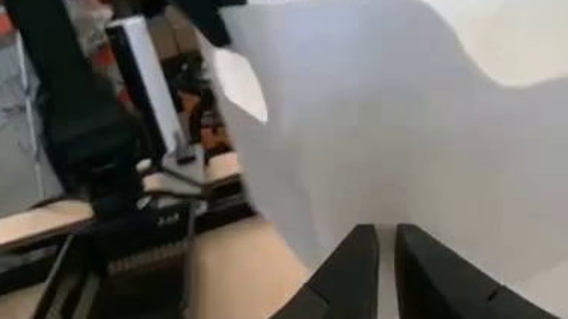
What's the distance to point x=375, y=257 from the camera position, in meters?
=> 0.086 meters
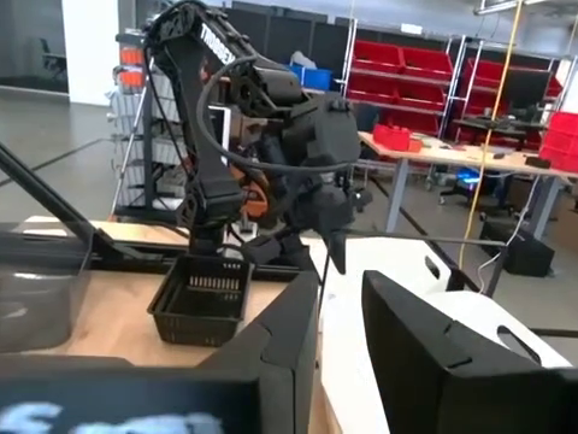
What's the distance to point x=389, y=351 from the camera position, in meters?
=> 0.081 meters
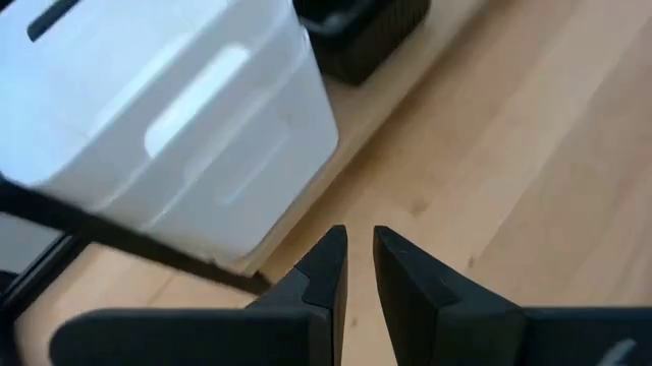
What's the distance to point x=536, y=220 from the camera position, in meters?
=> 0.208 meters
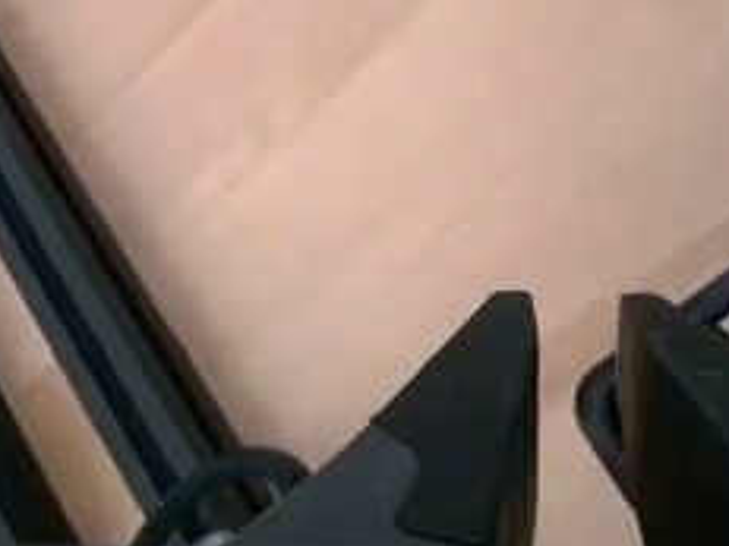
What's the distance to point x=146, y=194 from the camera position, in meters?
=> 0.277 meters
